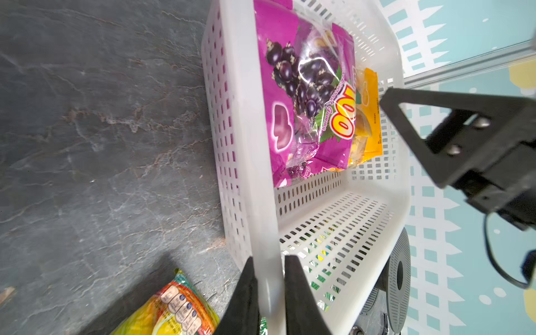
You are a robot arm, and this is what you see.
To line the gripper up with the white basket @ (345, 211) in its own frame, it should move 111 millimetres to the right and 100 millimetres down.
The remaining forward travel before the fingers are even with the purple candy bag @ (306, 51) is 110 millimetres.
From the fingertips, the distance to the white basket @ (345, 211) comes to 217 millimetres.
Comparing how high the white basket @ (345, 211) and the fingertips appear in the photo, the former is higher.
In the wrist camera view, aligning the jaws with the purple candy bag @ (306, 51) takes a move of 28 millimetres to the right and 94 millimetres up.
